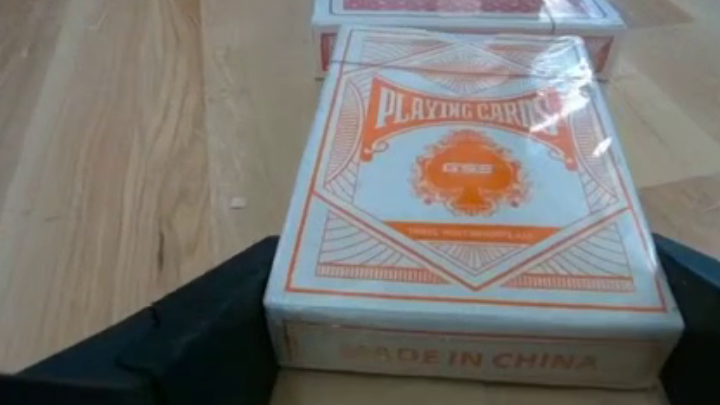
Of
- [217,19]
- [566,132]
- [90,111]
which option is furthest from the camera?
[217,19]

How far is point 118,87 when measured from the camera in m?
0.149

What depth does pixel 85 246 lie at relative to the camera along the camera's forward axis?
11.3 cm

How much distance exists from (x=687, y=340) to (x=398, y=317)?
0.044 metres

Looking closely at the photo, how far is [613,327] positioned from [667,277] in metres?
0.014

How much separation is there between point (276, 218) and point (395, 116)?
33mm

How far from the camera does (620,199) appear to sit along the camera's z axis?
10.1cm

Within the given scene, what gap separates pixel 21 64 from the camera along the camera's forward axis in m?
0.156

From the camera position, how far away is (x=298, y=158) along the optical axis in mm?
130

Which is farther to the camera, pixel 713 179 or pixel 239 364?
pixel 713 179

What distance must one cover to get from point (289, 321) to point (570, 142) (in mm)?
67

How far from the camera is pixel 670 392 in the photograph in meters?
0.089

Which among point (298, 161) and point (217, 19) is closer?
point (298, 161)

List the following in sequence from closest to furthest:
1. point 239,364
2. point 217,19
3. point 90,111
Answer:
point 239,364 → point 90,111 → point 217,19

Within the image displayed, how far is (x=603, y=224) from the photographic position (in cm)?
9.7

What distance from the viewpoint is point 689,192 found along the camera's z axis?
0.399ft

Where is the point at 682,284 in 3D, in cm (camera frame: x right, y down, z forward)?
(5.0, 1.3, 8.3)

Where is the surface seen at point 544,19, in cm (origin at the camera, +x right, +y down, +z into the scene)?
(5.1, -5.0, 14.7)

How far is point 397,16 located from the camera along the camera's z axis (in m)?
0.149

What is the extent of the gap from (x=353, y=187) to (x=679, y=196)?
75mm

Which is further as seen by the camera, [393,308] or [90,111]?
[90,111]

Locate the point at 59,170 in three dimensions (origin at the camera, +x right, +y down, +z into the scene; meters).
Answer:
(-0.065, -0.007, 0.128)

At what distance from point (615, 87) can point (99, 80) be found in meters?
0.140
